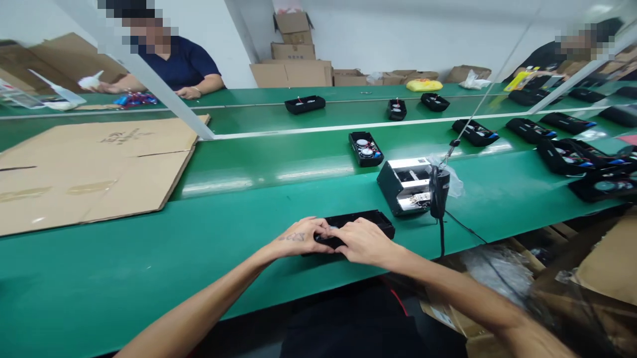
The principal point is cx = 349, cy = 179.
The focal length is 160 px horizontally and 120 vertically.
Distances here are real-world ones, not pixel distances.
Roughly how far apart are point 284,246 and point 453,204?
54.0 centimetres

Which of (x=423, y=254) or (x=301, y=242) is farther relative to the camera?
(x=423, y=254)

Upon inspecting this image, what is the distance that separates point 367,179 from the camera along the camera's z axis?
0.573 metres

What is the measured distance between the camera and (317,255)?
39.3 centimetres

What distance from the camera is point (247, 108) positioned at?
93.9cm

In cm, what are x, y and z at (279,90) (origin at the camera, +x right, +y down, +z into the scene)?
(-51.2, -85.4, 113.6)

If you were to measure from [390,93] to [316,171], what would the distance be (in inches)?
42.90

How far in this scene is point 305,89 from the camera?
1170mm

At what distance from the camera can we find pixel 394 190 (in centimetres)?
44.0

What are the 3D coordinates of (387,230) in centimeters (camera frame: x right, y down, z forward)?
(9.1, 16.7, 37.6)

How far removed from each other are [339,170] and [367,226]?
0.351 meters

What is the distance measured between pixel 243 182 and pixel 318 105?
723 mm

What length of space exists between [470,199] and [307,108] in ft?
3.290

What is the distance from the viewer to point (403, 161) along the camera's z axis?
0.453 meters

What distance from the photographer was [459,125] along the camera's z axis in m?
0.882

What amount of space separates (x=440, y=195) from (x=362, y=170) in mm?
345

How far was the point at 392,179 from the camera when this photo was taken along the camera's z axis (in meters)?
0.442

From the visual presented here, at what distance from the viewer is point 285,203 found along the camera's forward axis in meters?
0.499

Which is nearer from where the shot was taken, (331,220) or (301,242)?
(301,242)

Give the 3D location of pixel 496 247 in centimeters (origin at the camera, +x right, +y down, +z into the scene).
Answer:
(77.6, 48.4, 82.5)
